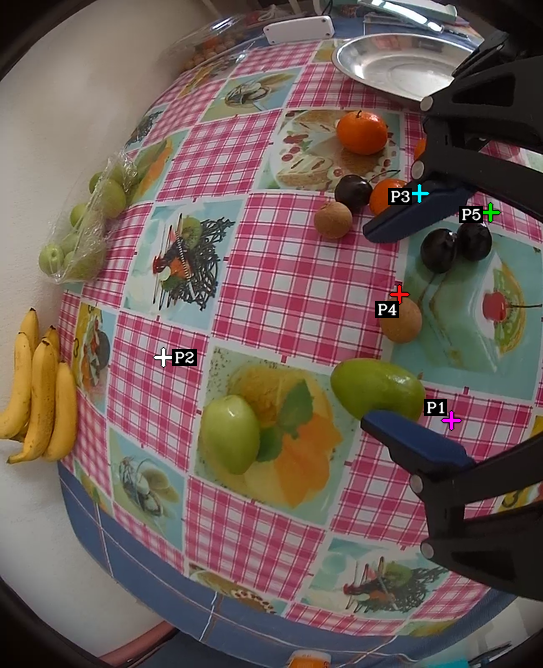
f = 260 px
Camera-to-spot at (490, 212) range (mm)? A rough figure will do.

134

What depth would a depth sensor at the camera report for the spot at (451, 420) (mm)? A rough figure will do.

133

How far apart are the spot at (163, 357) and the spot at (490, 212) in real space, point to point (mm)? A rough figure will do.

287

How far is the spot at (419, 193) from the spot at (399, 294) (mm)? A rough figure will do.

86

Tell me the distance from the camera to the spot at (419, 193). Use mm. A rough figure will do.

73

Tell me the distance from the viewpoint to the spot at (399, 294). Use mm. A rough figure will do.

152

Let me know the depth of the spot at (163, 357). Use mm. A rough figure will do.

198

